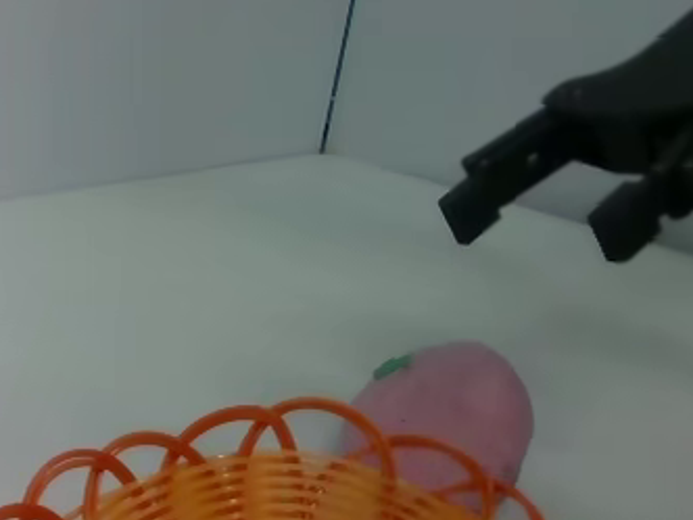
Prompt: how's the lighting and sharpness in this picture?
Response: it's rather dim and a bit blurry, with a dull greyish look.

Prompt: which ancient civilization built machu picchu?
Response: machu picchu was built by the inca.

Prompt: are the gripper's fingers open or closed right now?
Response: open, with a gap between them

Prompt: Pixel [378, 232] — depth (meters)? Leave out the unit.
Response: 0.722

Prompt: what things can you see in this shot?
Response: there's an orange woven basket, a pink fruit-like object with a green bit on it, and dark gripper fingers over a white surface.

Prompt: Depth-wise, which is further back, pixel [376, 249] or the peach at [458, 408]?
Response: pixel [376, 249]

Prompt: For this image, is pixel [550, 42] less than 0.36 metres away from the camera?
Response: no

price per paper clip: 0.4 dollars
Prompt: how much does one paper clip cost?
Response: one paper clip costs 0.4 dollars.

